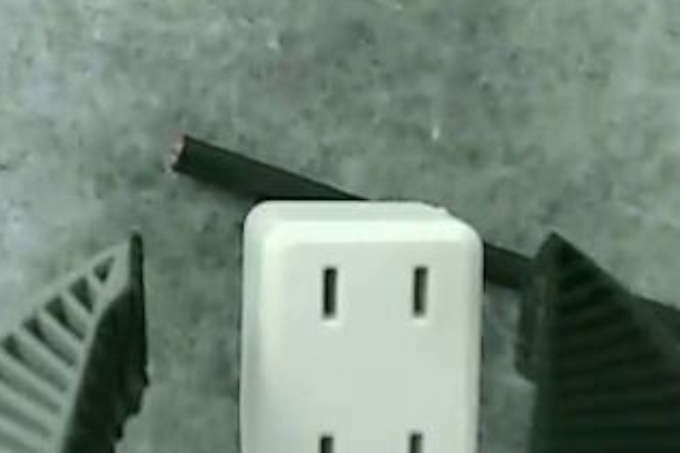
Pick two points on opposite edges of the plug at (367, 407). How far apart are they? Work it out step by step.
Real size ≈ 3.1 cm
Edge pixels: (240, 407), (478, 407)
Size in the image = 478 - 240 = 238 px
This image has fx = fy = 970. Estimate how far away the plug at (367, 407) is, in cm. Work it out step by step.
Depth = focal length · real size / size in the image = 970 · 3.1 / 238 = 12.6 cm
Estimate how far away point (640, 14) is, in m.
0.158
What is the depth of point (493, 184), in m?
0.152
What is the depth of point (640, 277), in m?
0.156
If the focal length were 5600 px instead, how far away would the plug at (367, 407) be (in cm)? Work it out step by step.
Depth = focal length · real size / size in the image = 5600 · 3.1 / 238 = 72.9 cm
